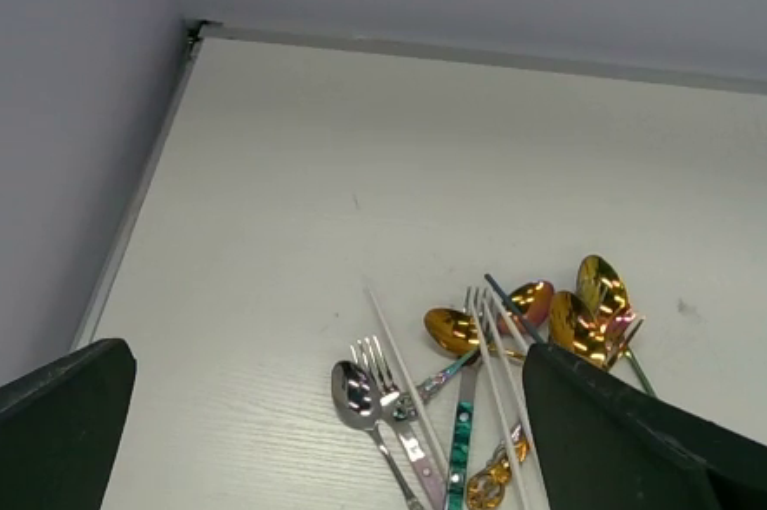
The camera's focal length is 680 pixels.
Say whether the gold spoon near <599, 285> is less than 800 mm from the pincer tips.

Yes

